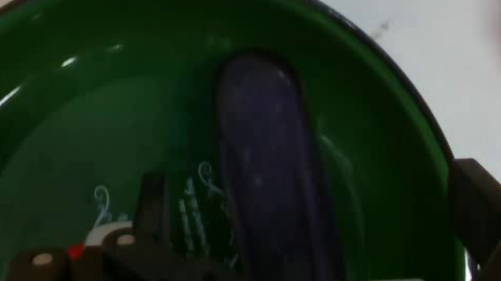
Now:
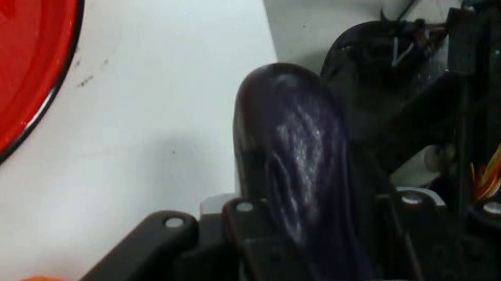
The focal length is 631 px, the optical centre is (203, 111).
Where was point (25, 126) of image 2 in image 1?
out of view
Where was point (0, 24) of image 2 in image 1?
out of view
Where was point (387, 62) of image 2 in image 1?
out of view
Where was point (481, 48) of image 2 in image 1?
out of view
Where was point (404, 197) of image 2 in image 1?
on the gripper
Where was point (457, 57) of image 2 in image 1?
out of view
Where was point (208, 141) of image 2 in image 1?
out of view
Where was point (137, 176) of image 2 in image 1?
out of view
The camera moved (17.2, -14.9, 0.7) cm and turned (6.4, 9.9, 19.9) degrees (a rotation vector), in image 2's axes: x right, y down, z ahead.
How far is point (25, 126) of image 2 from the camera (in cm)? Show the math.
In image 1: out of view, so can't triangulate
Depth by eye ~ 29.0 cm
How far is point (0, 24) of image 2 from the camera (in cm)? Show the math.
In image 1: out of view, so can't triangulate
Depth by eye ~ 32.5 cm
